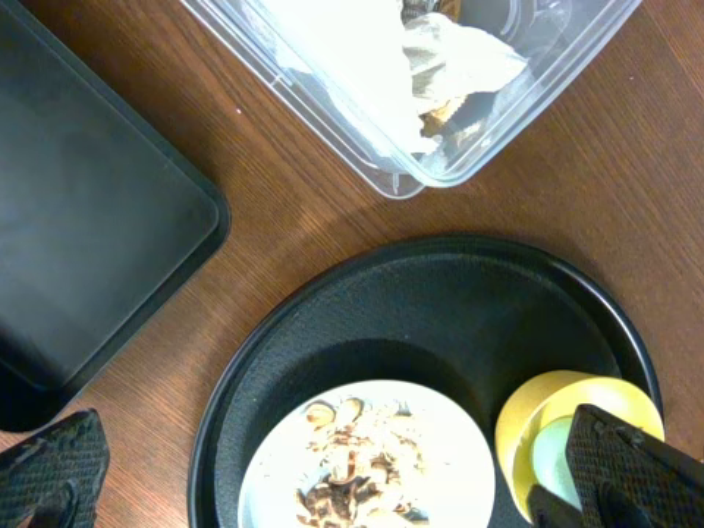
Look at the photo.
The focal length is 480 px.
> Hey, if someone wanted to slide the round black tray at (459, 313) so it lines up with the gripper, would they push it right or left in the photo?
Left.
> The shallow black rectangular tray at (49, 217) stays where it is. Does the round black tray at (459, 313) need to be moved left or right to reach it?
Left.
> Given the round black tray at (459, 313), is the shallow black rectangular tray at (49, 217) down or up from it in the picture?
Up.
